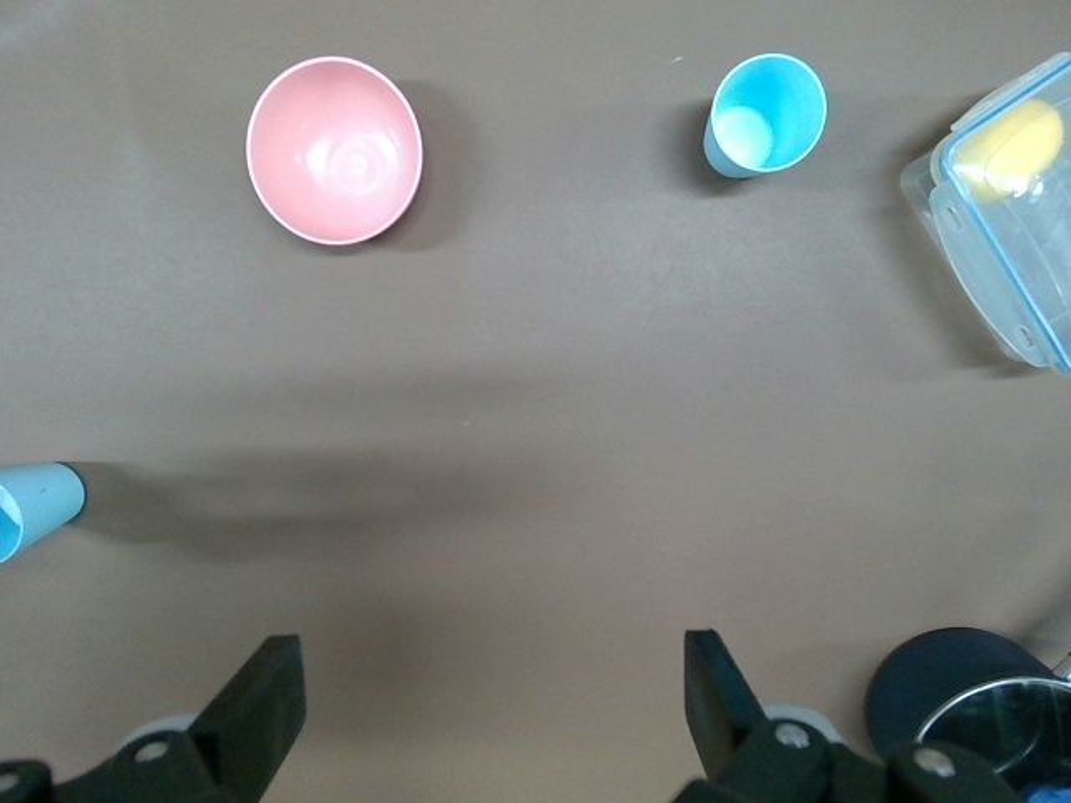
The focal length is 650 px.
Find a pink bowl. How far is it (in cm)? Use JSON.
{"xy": [332, 141], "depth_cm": 51.5}
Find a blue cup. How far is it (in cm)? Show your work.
Pixel: (767, 109)
Endpoints: (765, 54), (765, 173)
Size in the image = 173 - 54 = 119 px
True size ≈ 8.8 cm
Depth = focal length · true size / size in the image = 650 · 8.8 / 119 = 48.1 cm
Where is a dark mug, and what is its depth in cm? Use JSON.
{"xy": [964, 686], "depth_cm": 49.5}
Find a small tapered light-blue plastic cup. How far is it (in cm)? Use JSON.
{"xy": [42, 494], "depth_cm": 52.9}
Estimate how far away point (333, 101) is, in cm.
49.9
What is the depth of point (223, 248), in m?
0.549
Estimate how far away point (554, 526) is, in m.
0.572
